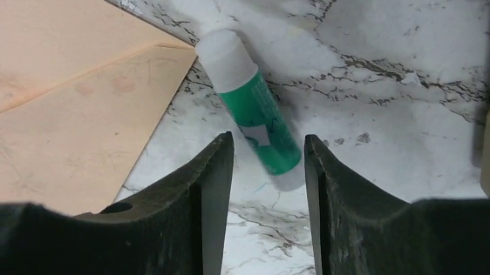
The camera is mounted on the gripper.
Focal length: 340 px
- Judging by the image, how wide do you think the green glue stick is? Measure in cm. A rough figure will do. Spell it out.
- Two centimetres.
